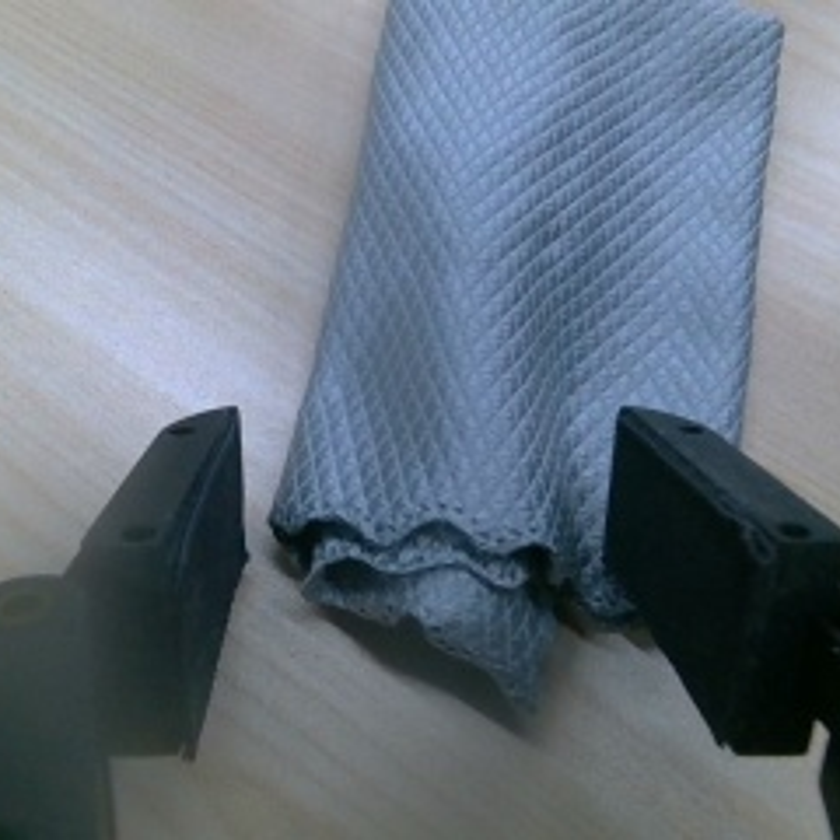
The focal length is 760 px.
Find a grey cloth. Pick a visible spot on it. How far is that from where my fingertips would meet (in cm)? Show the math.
Where the fingertips would meet: pixel (419, 463), depth ≈ 11.2 cm
Grey cloth: pixel (544, 288), depth ≈ 11.7 cm
Ahead = object depth - fingertip depth = 11.7 - 11.2 = 0.5 cm
Right of the fingertips ≈ 2.0 cm
Down from the fingertips ≈ -2.7 cm
Distance = √(ahead² + right² + down²) = √(0.5² + 2.0² + (-2.7)²) = 3.4 cm
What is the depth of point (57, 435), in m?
0.119
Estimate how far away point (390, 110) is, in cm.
13.1
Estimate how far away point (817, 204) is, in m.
0.149
